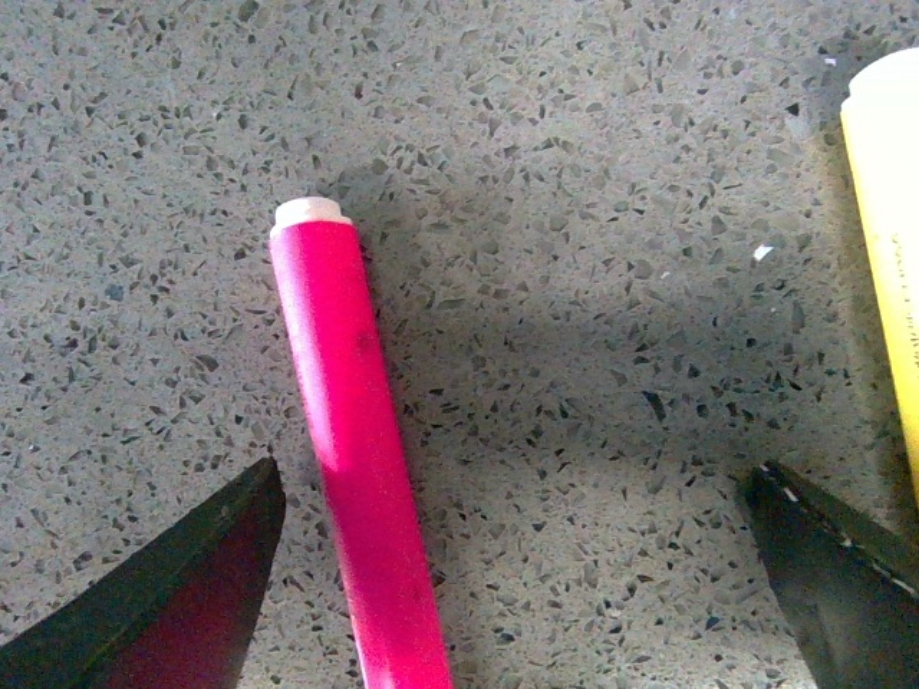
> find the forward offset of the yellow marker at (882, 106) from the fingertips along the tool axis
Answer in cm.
2.1
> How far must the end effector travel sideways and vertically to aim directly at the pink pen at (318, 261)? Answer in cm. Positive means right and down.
(-3.2, -3.4)
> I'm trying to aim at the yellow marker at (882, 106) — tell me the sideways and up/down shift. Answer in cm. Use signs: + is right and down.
(5.9, -5.8)
